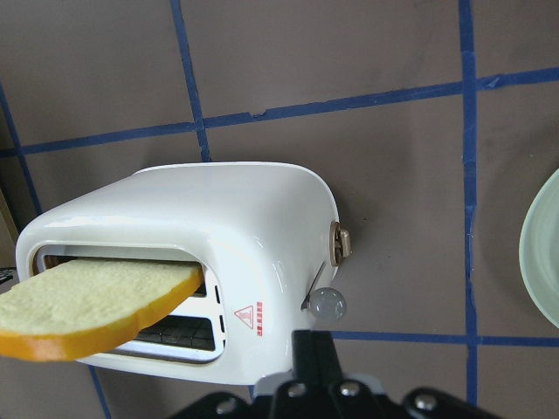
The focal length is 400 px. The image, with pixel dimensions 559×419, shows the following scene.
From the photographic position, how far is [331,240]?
33.9cm

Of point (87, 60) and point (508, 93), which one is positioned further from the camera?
point (87, 60)

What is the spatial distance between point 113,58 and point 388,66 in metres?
0.27

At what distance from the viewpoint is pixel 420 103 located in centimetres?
33.9

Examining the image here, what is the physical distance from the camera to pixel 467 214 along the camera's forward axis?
0.36m

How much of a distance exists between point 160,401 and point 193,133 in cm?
37.5

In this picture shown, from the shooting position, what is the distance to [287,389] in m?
0.11

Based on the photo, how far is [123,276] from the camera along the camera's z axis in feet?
0.85

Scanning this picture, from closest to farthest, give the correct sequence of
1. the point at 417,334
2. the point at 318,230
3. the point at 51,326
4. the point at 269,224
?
the point at 51,326 < the point at 269,224 < the point at 318,230 < the point at 417,334

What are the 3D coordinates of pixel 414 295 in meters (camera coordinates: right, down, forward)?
(0.127, 0.087, 0.395)

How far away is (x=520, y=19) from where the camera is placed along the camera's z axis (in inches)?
11.84

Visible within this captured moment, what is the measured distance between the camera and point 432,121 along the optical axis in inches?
13.41

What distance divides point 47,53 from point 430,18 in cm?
37.9

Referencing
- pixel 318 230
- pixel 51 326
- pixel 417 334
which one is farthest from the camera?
pixel 417 334

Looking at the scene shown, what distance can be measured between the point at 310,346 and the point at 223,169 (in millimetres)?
259

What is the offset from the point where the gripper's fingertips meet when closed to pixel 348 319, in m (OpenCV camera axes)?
(0.057, 0.059, 0.265)

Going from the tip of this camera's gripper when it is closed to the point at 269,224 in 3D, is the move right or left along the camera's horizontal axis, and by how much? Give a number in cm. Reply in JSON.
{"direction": "left", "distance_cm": 2.1}

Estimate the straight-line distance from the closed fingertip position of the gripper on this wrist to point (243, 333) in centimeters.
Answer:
10.9

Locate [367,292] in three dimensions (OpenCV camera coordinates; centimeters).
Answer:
(8.4, 8.7, 40.9)

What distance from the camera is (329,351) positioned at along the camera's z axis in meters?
0.14

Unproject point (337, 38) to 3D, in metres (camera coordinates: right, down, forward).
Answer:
(0.045, -0.142, 0.341)

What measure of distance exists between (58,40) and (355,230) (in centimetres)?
35.9

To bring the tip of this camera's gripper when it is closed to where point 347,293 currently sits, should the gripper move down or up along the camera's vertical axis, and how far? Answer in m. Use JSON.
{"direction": "down", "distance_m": 0.030}

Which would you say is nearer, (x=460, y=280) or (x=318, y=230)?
(x=318, y=230)

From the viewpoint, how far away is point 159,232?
258 mm

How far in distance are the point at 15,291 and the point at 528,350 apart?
42.8 cm
